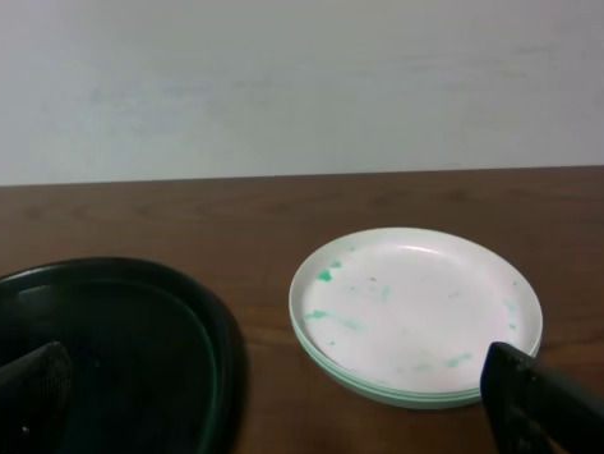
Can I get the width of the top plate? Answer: 17.8 cm
